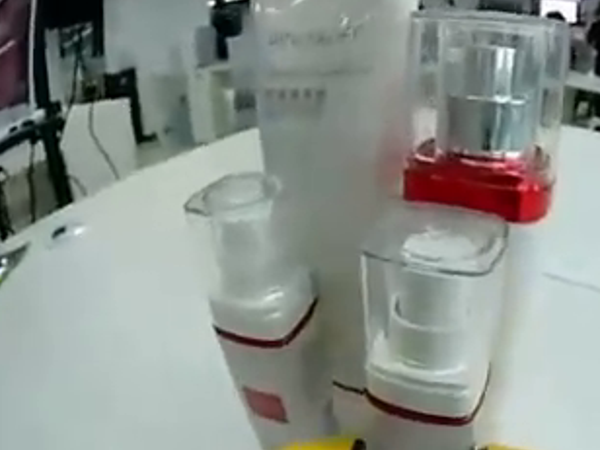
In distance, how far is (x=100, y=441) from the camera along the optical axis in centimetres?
18.1

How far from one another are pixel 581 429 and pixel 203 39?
4.104 metres

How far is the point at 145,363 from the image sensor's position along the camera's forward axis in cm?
23.4

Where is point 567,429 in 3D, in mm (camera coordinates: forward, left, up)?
(143, -118, -96)

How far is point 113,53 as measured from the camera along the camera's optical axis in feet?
13.005

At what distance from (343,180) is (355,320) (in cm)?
4.8

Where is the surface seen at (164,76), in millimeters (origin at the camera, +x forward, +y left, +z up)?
(4154, 1561, 1590)

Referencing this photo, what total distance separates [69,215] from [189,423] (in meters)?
0.412

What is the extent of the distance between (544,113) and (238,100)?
2.592 m

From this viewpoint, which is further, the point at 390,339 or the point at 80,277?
the point at 80,277

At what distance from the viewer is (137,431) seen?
18.6 cm

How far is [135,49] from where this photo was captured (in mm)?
3931

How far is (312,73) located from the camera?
0.362 feet

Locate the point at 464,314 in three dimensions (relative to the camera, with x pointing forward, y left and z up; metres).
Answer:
(0.078, -0.033, -0.018)

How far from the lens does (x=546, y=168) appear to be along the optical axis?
0.086 meters

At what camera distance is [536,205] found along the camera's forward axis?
82 mm

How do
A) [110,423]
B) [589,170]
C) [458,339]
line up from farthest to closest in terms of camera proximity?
[589,170], [110,423], [458,339]

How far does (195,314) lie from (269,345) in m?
0.172

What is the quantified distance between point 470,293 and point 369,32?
71 millimetres

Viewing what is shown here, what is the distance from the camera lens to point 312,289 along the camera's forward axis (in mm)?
129

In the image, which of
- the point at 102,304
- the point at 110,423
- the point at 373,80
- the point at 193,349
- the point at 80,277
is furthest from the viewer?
the point at 80,277

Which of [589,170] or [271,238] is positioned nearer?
[271,238]

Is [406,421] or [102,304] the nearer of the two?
[406,421]
